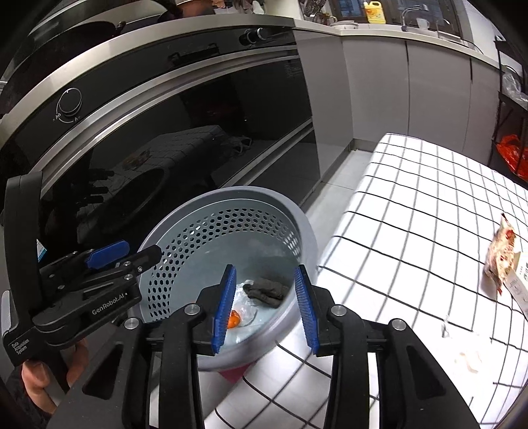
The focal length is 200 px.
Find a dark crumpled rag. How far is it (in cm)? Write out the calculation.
Location: (267, 290)
Opposite edges: (260, 301), (270, 279)
Size in the image = √((270 - 260)² + (301 - 279)²) = 24 px
Actual size ≈ 5.4 cm
Distance = focal length · actual size / size in the image = 200 · 5.4 / 24 = 45.0 cm
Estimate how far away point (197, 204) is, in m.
0.330
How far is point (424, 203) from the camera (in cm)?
22.9
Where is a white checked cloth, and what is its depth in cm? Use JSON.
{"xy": [429, 211], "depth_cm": 21.8}
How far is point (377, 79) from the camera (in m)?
0.739
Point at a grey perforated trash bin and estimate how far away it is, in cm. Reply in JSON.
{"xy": [290, 211], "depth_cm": 24.8}
